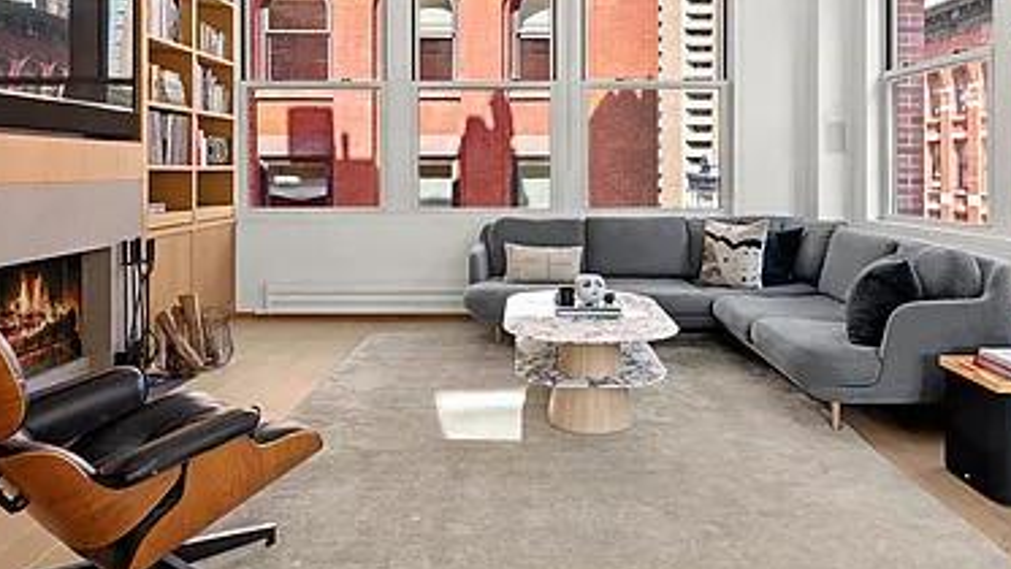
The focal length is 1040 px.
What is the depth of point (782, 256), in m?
6.777
